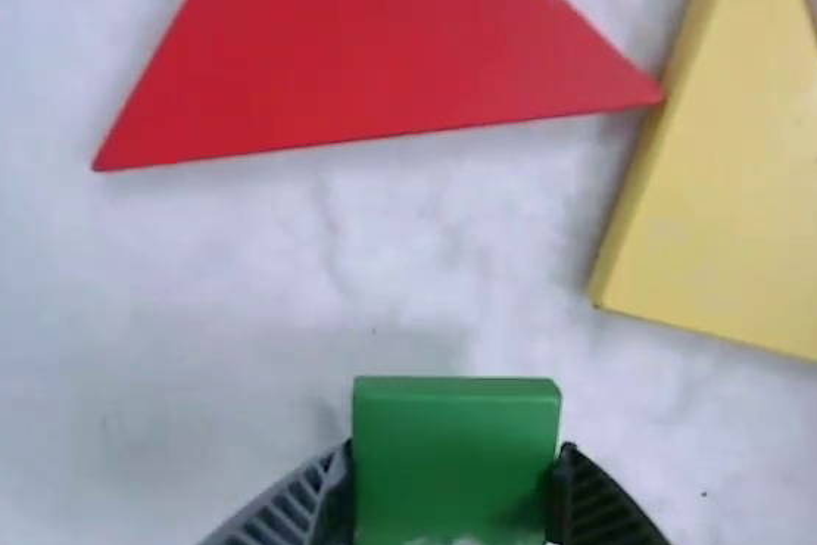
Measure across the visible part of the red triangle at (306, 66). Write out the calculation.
Physical size ~ 7.3 cm
Edge pixels: (134, 87), (600, 32)
Size in the image = sqrt((600 - 134)**2 + (87 - 32)**2) = 469 px
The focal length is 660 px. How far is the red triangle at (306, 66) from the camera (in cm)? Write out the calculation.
Depth = focal length * physical size / size in the image = 660 * 7.3 / 469 = 10.3 cm
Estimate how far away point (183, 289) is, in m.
0.127
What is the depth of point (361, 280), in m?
0.126
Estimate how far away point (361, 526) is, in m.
0.117
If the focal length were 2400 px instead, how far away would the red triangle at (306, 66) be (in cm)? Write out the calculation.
Depth = focal length * physical size / size in the image = 2400 * 7.3 / 469 = 37.4 cm
